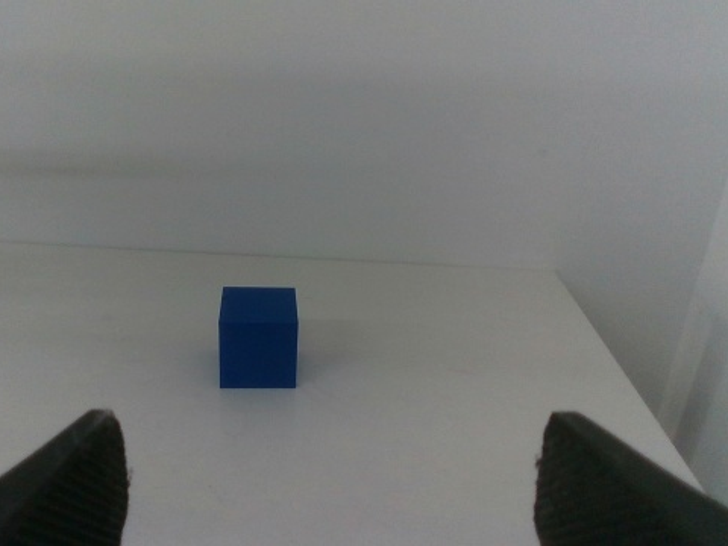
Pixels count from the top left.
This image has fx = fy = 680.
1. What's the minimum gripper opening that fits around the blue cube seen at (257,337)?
about 0.050 metres
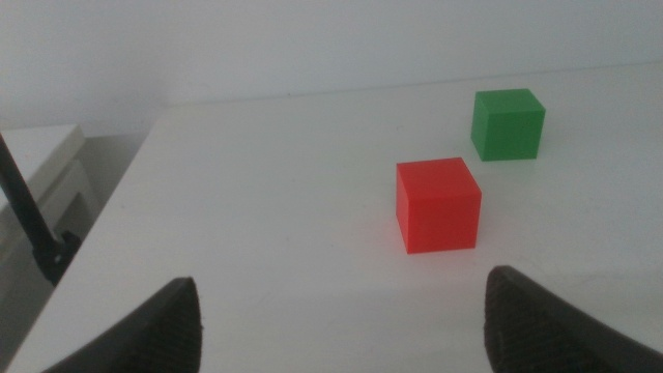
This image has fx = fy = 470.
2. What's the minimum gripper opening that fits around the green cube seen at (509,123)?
about 0.066 metres
